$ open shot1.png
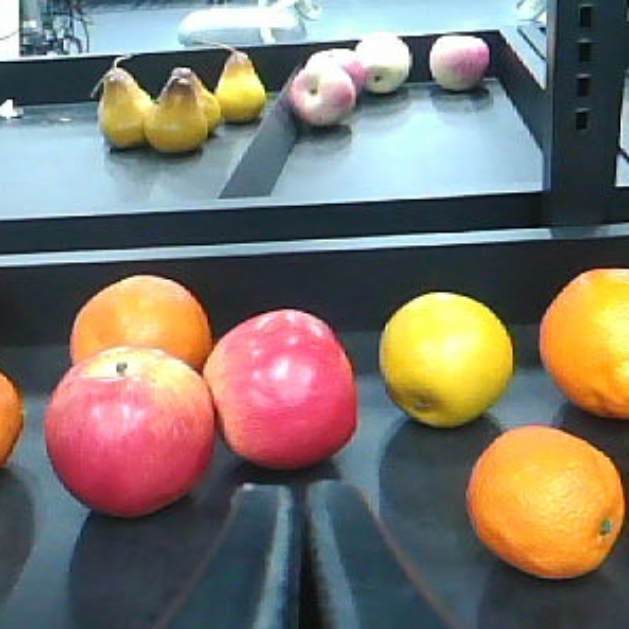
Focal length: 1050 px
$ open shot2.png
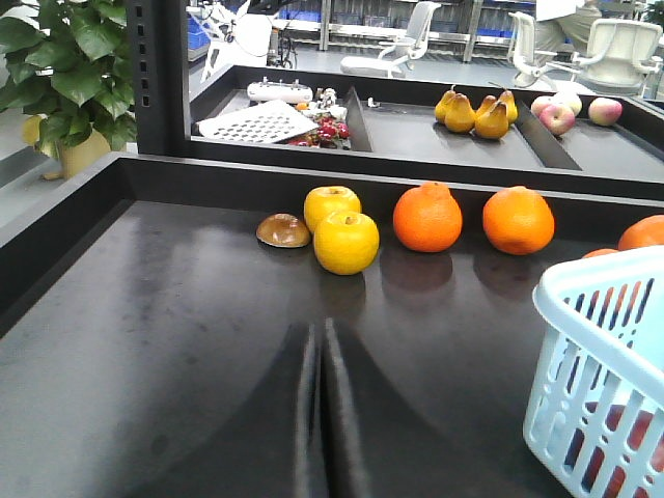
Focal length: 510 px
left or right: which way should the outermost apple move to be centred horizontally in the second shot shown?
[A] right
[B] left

[B]

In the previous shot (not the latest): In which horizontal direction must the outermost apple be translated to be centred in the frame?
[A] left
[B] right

[B]

